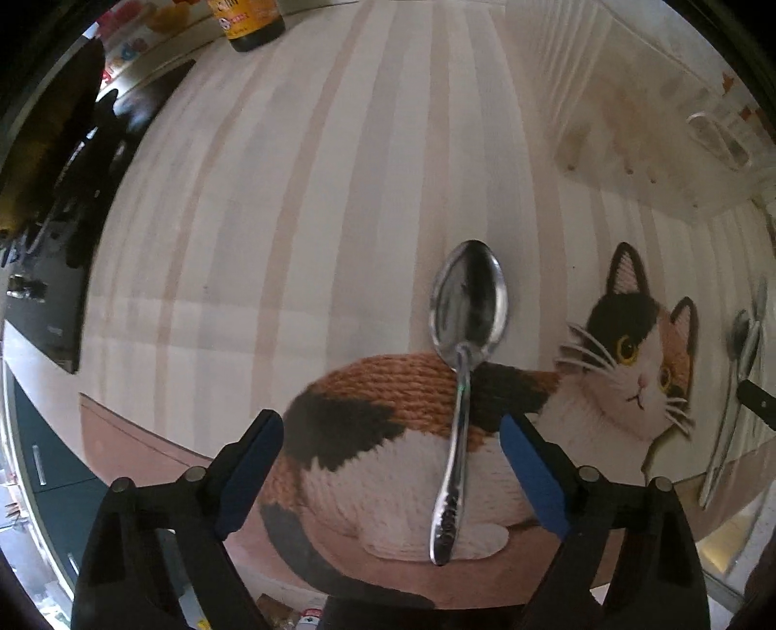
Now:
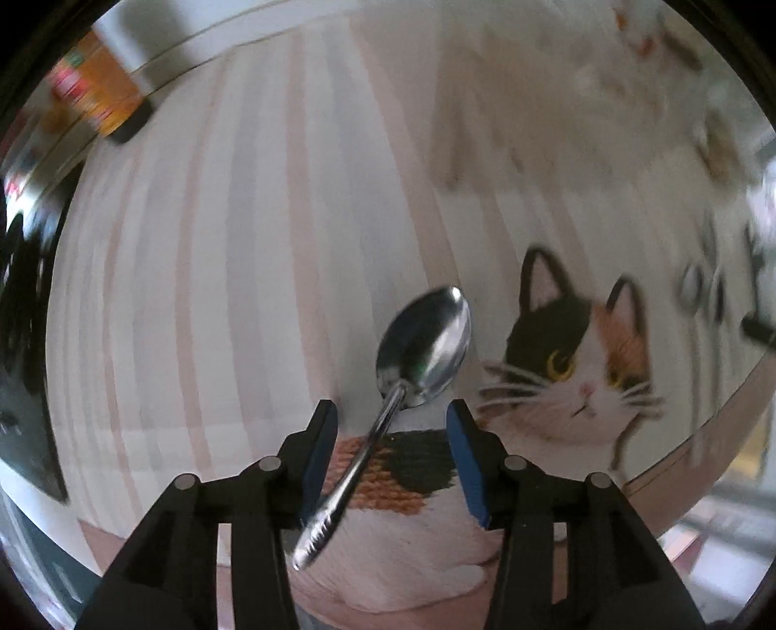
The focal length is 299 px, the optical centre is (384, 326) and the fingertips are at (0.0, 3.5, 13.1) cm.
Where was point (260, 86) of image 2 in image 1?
[406, 36]
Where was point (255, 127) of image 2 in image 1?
[399, 66]
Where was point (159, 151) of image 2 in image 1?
[291, 63]
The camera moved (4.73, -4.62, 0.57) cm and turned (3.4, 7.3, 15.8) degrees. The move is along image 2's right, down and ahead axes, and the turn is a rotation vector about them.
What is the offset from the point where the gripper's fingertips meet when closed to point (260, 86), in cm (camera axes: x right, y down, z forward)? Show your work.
In image 1: (406, 36)
Lens distortion: too large to triangulate
Estimated depth ≈ 17.4 cm
Right of the camera ≈ -10.4 cm
Down from the camera ≈ -20.2 cm
Offset = (right, down, depth) − fingertips = (-10.4, -20.2, 17.4) − (0.0, 3.5, 13.1) = (-10.4, -23.7, 4.3) cm
Between the fingers? no
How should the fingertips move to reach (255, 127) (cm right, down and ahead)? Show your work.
In image 1: (399, 66)
Lens distortion: too large to triangulate
Estimated depth ≈ 16.4 cm
Right of the camera ≈ -9.2 cm
Down from the camera ≈ -14.2 cm
Offset = (right, down, depth) − fingertips = (-9.2, -14.2, 16.4) − (0.0, 3.5, 13.1) = (-9.2, -17.7, 3.3) cm
Between the fingers? no
